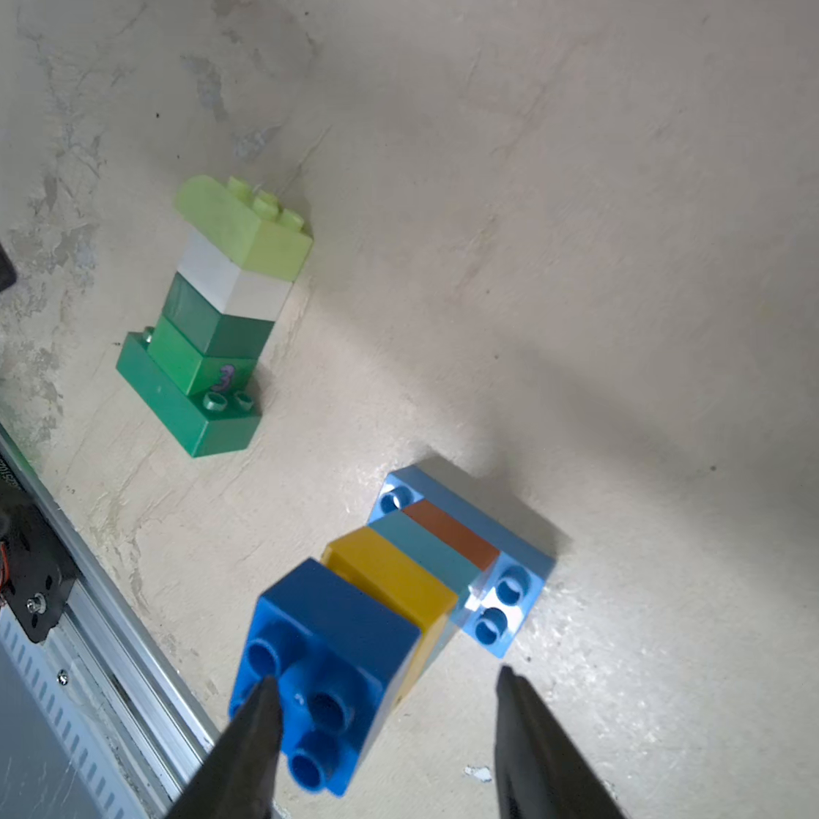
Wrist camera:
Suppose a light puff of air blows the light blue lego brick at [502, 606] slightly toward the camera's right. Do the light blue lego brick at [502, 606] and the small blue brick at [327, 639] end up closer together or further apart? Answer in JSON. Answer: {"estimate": "further apart"}
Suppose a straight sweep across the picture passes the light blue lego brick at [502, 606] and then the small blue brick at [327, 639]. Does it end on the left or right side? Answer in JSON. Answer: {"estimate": "left"}
